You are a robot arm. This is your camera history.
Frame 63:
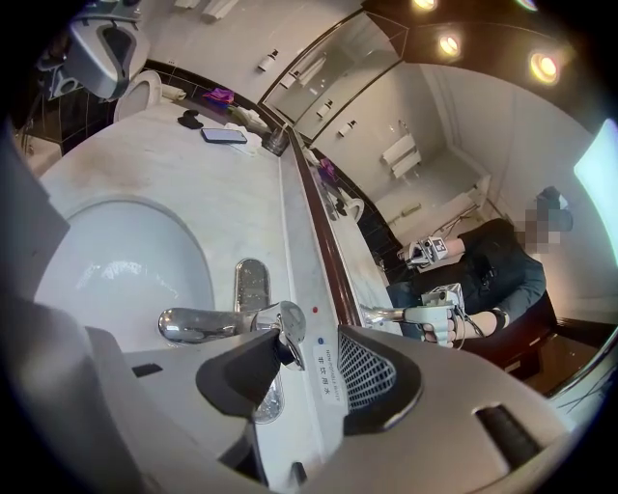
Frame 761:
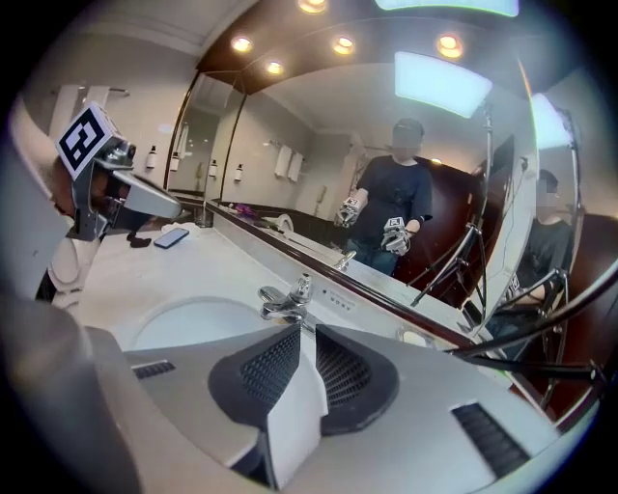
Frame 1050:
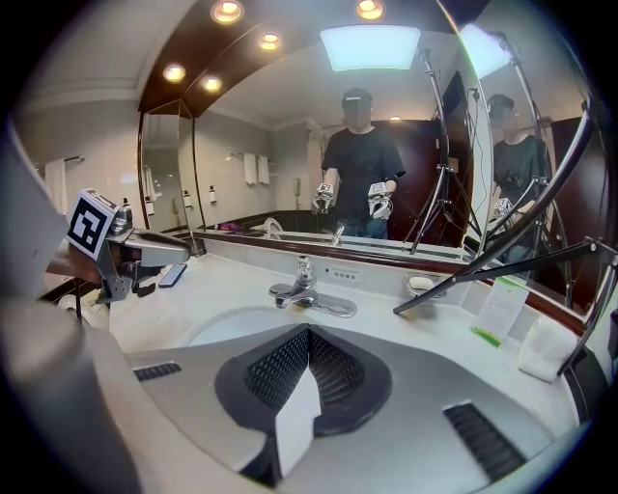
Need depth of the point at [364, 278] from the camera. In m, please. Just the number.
0.40

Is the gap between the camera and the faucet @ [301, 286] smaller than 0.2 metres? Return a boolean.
False

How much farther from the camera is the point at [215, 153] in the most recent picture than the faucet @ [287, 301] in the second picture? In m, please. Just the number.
0.85

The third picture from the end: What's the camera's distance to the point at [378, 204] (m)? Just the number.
1.72

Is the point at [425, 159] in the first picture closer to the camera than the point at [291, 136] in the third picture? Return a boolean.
True

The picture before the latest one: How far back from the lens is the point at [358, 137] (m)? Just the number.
1.64

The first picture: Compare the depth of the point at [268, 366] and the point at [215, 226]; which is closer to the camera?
point at [268, 366]

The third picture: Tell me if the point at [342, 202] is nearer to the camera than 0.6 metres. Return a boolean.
False

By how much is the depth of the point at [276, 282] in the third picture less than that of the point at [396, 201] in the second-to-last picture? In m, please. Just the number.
0.34

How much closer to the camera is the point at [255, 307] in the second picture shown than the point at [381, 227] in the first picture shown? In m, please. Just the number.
1.31

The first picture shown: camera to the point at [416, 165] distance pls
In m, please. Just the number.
1.31

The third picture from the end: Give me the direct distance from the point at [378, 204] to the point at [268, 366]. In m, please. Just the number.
1.98

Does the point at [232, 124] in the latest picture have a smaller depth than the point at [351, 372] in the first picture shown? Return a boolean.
False

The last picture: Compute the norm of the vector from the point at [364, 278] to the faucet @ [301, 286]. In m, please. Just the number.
0.18

